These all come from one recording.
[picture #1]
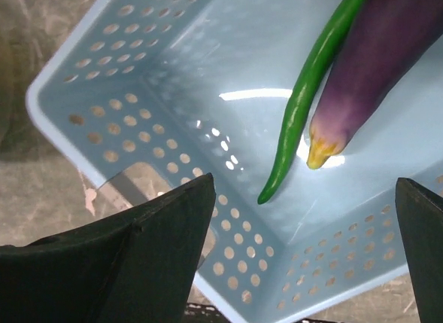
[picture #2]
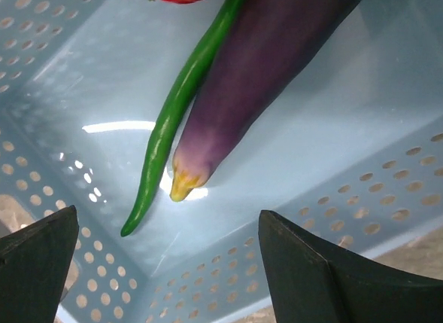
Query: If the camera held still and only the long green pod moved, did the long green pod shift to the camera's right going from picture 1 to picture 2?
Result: no
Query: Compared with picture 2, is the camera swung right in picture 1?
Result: no
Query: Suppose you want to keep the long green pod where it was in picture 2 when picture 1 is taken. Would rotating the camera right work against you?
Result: no
